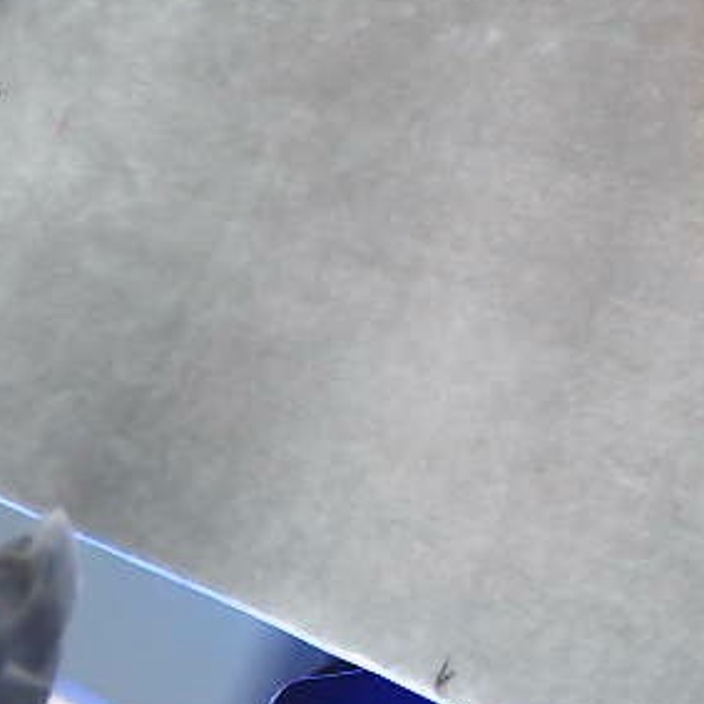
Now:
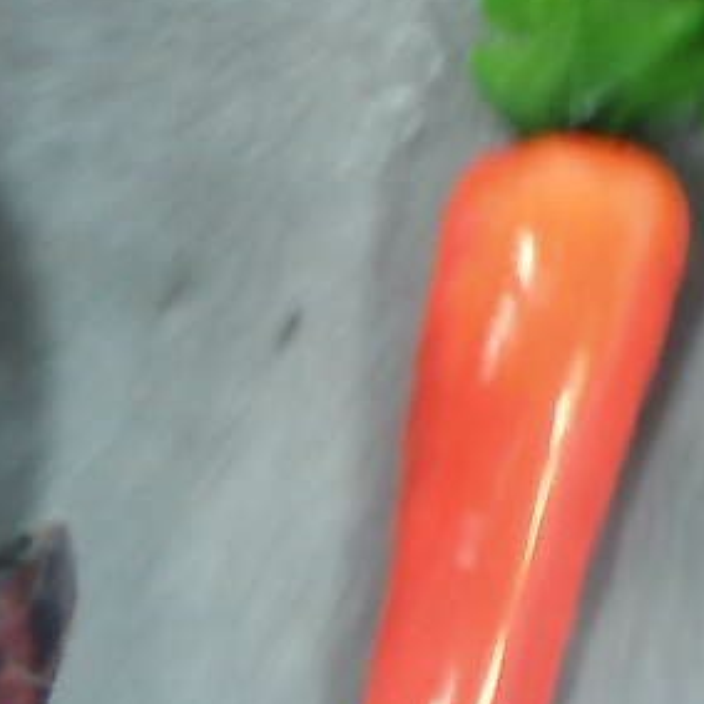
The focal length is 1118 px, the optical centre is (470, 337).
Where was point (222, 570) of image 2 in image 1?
[661, 92]
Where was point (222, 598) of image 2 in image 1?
[661, 105]
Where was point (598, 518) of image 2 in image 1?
out of view
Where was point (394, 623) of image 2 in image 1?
out of view
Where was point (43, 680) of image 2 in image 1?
on the gripper
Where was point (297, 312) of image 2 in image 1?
out of view
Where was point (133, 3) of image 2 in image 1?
out of view
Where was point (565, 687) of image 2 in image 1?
out of view
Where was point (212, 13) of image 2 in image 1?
out of view
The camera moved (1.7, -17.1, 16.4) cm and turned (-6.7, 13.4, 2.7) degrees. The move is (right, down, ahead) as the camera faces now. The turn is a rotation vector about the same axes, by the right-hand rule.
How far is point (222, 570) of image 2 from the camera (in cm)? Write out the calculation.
Match in image 1: (661, 92)
Lens distortion: small
With the camera's turn undone = (661, 92) rotated by (6.7, -13.4, -2.7) degrees = (384, -49)
Disparity in y = -49 - 570 = -619 px
Pixels from centre = -49 - 337 = -386 px
Depth = (focal length * move down - pixels from centre * move ahead) / disparity = (1118 * (-17.1) - (-386) * 16.4) / (-619) = (-19117.8 - (-6330.4)) / (-619) = -12787.4 / (-619) = 20.7 cm
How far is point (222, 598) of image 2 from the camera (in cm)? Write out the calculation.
Match in image 1: (661, 105)
Lens distortion: small
With the camera's turn undone = (661, 105) rotated by (6.7, -13.4, -2.7) degrees = (385, -35)
Disparity in y = -35 - 598 = -633 px
Pixels from centre = -35 - 337 = -372 px
Depth = (focal length * move down - pixels from centre * move ahead) / disparity = (1118 * (-17.1) - (-372) * 16.4) / (-633) = (-19117.8 - (-6100.8)) / (-633) = -13017 / (-633) = 20.6 cm
